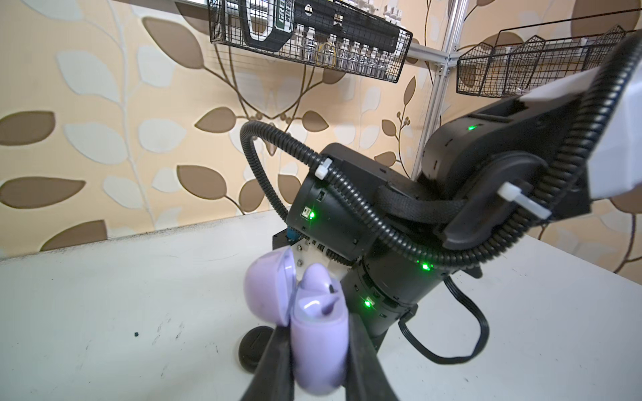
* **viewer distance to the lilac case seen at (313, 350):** 69 millimeters
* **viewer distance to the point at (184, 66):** 431 millimeters
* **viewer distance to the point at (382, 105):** 706 millimeters
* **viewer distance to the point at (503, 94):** 601 millimeters
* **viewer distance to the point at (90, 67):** 373 millimeters
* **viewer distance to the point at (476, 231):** 117 millimeters
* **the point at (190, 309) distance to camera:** 319 millimeters
